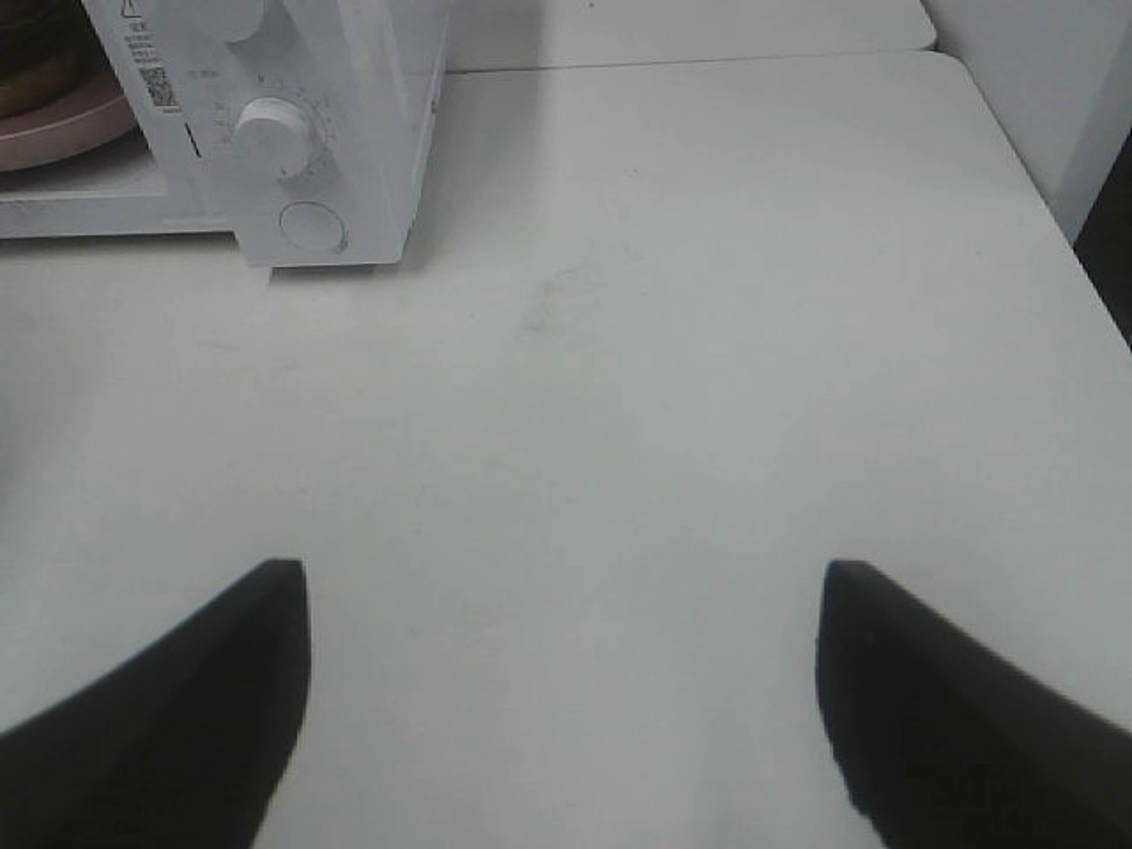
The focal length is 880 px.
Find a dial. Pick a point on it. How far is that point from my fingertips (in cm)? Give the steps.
Where the fingertips would meet: pixel (567, 618), depth ≈ 12.0 cm
Dial: pixel (276, 140), depth ≈ 44.1 cm
Forward = object depth - fingertip depth = 44.1 - 12.0 = 32.1 cm
Right of the fingertips ≈ -14.4 cm
Down from the fingertips ≈ -15.5 cm
Total distance = sqrt(forward^2 + right^2 + down^2) = sqrt(32.1^2 + (-14.4)^2 + (-15.5)^2) = 38.4 cm
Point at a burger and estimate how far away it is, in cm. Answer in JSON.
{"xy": [45, 34], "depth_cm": 57.7}
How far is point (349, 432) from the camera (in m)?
0.458
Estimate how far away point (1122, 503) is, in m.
0.406
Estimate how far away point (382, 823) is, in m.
0.334
